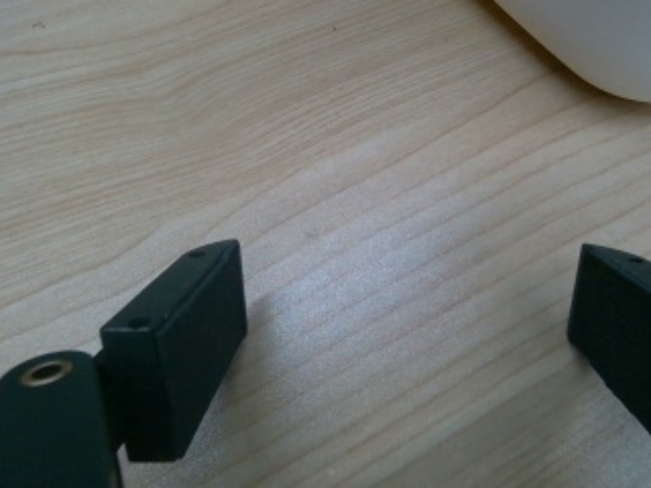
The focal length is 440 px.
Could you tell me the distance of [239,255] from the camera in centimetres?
9.1

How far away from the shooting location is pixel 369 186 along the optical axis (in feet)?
0.401

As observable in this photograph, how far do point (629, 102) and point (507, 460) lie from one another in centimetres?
11.6

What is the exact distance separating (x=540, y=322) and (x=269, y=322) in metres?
0.064

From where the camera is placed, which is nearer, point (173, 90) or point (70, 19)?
point (173, 90)

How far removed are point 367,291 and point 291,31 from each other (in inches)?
3.96

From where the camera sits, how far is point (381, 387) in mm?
97

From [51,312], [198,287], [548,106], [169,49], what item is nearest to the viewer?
[198,287]

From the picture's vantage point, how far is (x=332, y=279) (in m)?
0.110

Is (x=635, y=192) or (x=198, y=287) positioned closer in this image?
(x=198, y=287)

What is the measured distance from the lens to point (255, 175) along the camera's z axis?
12.6cm

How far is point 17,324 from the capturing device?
0.109 metres

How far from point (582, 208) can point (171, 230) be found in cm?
11.0

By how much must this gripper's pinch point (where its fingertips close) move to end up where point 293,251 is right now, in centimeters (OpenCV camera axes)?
(-2.8, -0.6, 0.2)

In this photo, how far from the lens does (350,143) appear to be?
13.0 centimetres

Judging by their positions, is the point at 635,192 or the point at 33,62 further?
the point at 33,62

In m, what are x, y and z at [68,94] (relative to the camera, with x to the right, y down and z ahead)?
(-0.080, -0.047, 0.145)

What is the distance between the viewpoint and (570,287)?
104 mm

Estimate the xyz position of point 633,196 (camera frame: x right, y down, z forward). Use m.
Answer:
(0.086, -0.013, 0.115)

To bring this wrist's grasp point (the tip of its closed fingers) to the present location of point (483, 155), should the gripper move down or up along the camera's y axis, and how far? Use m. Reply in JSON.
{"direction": "up", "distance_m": 0.033}

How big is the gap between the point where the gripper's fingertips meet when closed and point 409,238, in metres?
0.009

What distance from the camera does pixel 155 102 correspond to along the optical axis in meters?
0.142

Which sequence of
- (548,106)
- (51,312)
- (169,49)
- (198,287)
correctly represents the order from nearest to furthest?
(198,287)
(51,312)
(548,106)
(169,49)

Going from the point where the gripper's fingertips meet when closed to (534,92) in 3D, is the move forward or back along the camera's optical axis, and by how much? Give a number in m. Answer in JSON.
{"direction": "forward", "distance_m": 0.023}

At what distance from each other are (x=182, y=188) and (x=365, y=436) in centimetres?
8.1

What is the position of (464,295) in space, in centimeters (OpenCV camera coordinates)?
(3.4, 1.3, 10.5)
